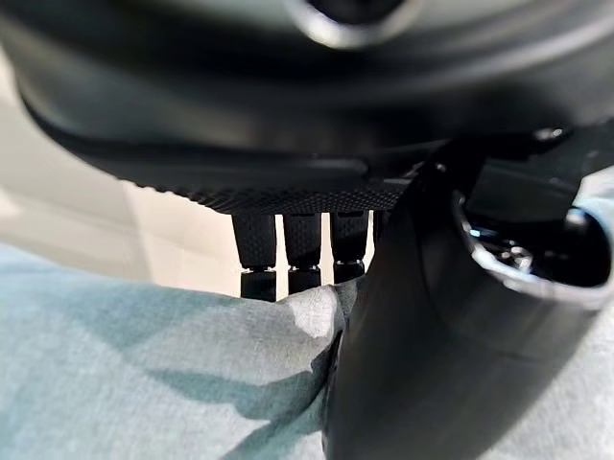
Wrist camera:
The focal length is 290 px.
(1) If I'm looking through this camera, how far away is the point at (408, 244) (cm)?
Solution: 6.3 cm
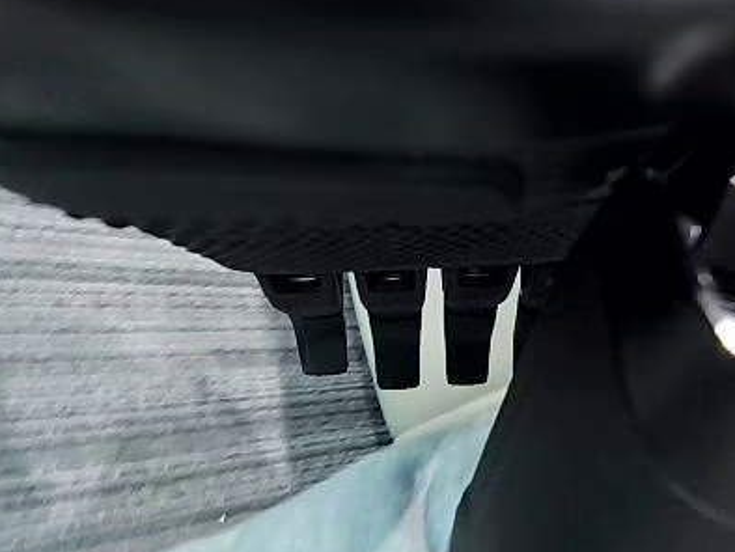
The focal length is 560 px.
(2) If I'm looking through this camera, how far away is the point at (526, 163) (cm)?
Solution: 6.5 cm
